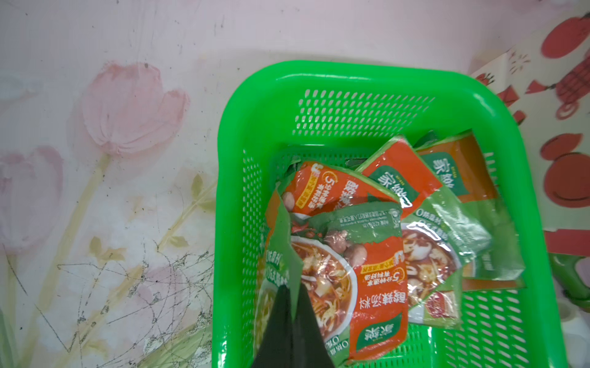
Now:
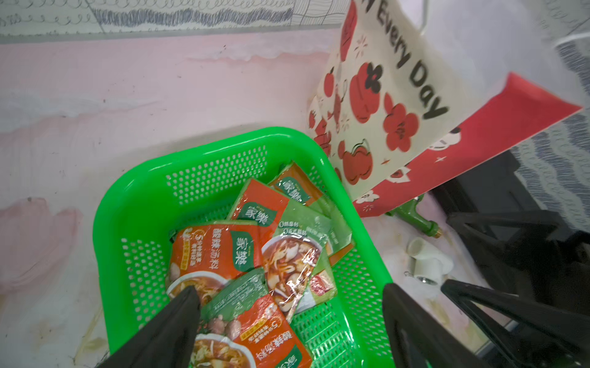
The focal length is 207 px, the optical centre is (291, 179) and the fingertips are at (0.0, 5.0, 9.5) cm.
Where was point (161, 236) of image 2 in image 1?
[264, 161]
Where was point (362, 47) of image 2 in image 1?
out of view
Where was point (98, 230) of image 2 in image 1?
[224, 127]
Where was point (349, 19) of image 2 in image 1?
out of view
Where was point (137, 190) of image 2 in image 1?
[273, 95]
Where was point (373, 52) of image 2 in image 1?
out of view
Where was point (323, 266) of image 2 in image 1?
[451, 286]
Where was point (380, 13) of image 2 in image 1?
out of view
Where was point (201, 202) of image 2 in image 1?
[310, 141]
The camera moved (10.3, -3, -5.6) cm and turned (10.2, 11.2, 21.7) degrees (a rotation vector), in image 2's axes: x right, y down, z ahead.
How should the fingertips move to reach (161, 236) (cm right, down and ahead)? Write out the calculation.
In image 1: (264, 161)
Lens distortion: small
Corrected for the turn = (264, 161) rotated by (-10.2, -11.2, -21.7) degrees = (224, 217)
Shift in x = 224 - 161 = 63 px
Pixels from centre = 224 - 291 = -67 px
Depth = (focal length * move right - pixels from centre * move ahead) / shift = (207 * 10.3 - (-67) * (-5.6)) / 63 = (2132.1 - 375.2) / 63 = 1756.9 / 63 = 27.9 cm
Right of the camera ≈ -17.4 cm
Down from the camera ≈ 7.2 cm
Offset = (right, down, depth) - fingertips = (-17.4, 7.2, 27.9) - (0.0, 5.0, 9.5) = (-17.4, 2.2, 18.4) cm
Between the fingers? no
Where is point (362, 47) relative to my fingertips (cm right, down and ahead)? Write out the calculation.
In image 1: out of view, so can't triangulate
Depth ≈ 21.2 cm
Right of the camera ≈ 7.4 cm
Down from the camera ≈ -12.7 cm
Offset = (right, down, depth) - fingertips = (7.4, -12.7, 21.2) - (0.0, 5.0, 9.5) = (7.4, -17.7, 11.7) cm
Between the fingers? no
